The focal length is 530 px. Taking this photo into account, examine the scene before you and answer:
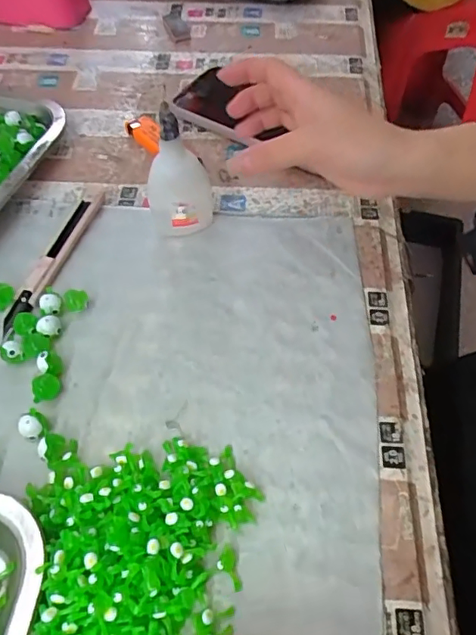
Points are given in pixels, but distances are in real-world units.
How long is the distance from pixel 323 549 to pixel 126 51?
1.655ft

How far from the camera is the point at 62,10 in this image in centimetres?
60.2

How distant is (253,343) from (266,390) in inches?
1.36

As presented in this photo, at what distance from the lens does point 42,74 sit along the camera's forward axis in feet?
1.75

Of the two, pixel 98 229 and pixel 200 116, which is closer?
pixel 98 229

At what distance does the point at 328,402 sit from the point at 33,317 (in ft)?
0.65

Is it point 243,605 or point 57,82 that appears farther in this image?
point 57,82

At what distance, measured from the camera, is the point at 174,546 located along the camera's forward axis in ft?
0.85

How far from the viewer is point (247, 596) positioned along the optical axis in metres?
0.26

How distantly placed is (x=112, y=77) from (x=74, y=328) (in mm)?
295

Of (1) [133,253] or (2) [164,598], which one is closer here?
(2) [164,598]

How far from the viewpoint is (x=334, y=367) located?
33.1cm

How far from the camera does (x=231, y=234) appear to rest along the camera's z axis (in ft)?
1.32

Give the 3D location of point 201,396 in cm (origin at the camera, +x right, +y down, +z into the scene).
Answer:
(-2.2, 4.8, 32.4)

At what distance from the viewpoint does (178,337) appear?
348 millimetres

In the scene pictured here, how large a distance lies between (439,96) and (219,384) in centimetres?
171.6

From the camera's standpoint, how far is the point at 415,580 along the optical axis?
26.4cm

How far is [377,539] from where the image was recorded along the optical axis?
10.73 inches

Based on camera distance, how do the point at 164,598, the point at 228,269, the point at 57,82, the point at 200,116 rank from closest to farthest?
the point at 164,598 < the point at 228,269 < the point at 200,116 < the point at 57,82

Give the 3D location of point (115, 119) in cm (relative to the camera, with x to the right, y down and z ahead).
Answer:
(-11.3, -18.3, 48.8)

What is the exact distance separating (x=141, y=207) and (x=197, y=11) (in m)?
0.31

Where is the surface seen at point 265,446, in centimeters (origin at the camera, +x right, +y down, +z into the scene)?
(1.6, 7.4, 30.4)

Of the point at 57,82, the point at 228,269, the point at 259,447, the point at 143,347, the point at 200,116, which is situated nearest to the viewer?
the point at 259,447
